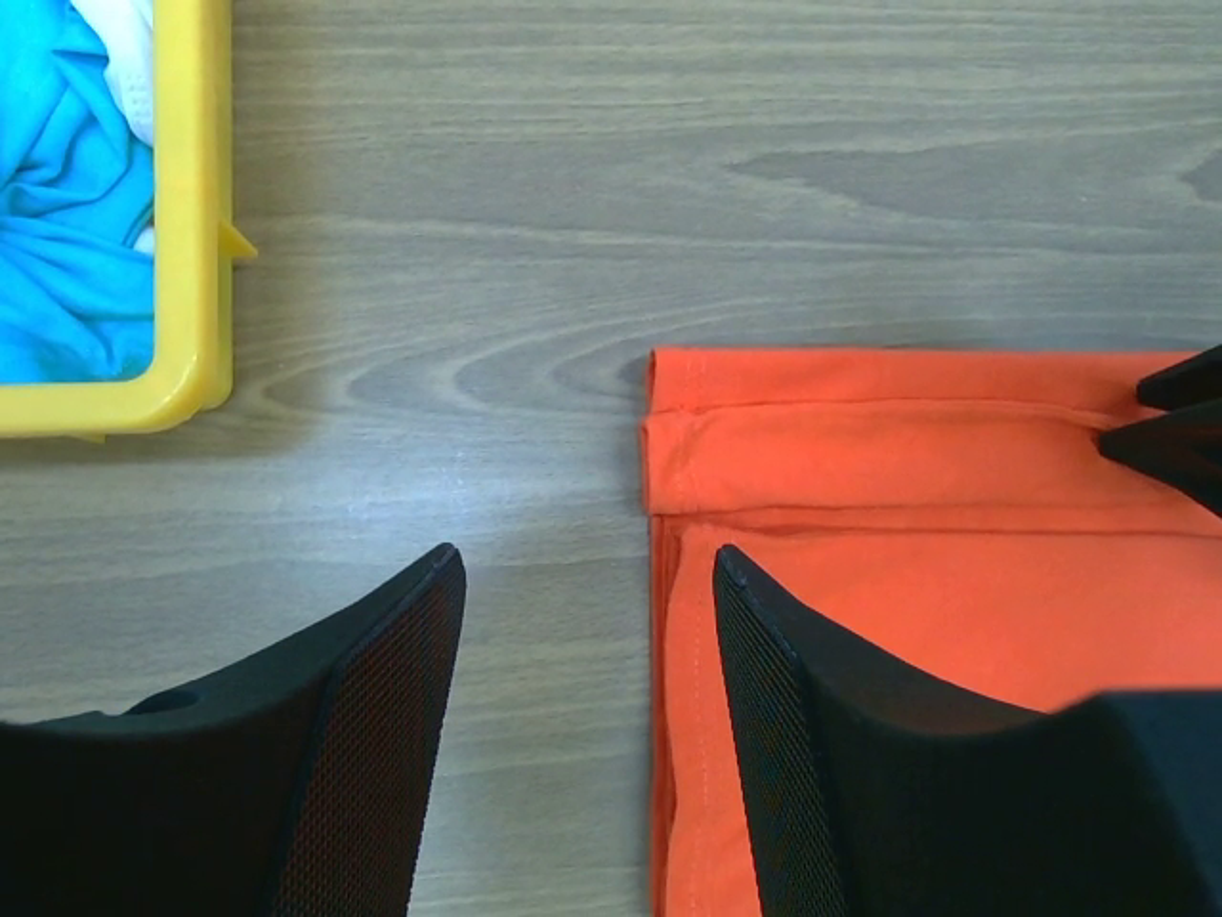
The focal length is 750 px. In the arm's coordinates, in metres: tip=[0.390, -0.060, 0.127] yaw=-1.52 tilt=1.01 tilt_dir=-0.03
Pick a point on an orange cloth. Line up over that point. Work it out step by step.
Orange cloth: pixel (930, 497)
Spot straight below the gripper: (557, 563)
Offset right in the picture ≈ 0.133 m
Offset up in the picture ≈ 0.022 m
Picture right, in the arm's axes = (cos(yaw), sin(yaw)) = (cos(-1.52), sin(-1.52)) = (0.051, -0.999)
Picture up, in the arm's axes = (-sin(yaw), cos(yaw)) = (0.999, 0.051)
Move = offset right × picture right + offset up × picture up = 0.133 × (0.051, -0.999) + 0.022 × (0.999, 0.051) = (0.029, -0.132) m
New position = tip + move = (0.390, -0.060) + (0.029, -0.132) = (0.419, -0.192) m
Distance to move = √(0.029² + (-0.132)²) = 0.135 m
Lined up before the move (within 0.02 m)? 0.135 ≥ 0.02, so no
